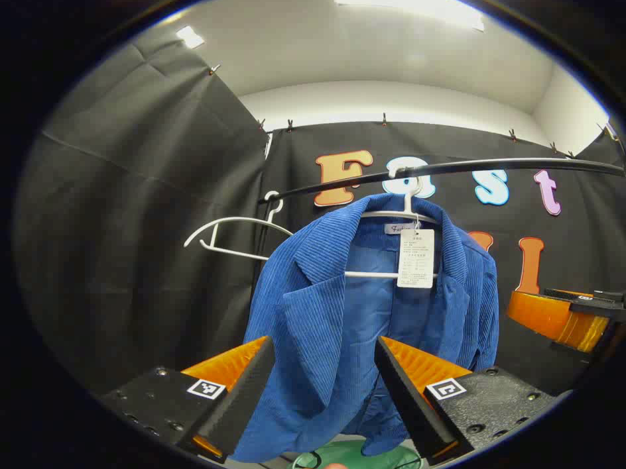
Of the blue jacket at pixel (362, 315) and the surface at (474, 184), the camera is closer to the blue jacket at pixel (362, 315).
Of the surface at (502, 238) and the surface at (270, 305), the camera is closer to the surface at (270, 305).
Of the surface at (481, 215) and the dark rail at pixel (501, 165), the camera is closer to the dark rail at pixel (501, 165).
From the look of it, the surface at (440, 260) is 24.8 cm from the camera.
Straight-line distance, the blue jacket at pixel (362, 315) to the dark rail at pixel (501, 165): 30.8 cm.
The surface at (416, 229) sits 27.2 cm from the camera.
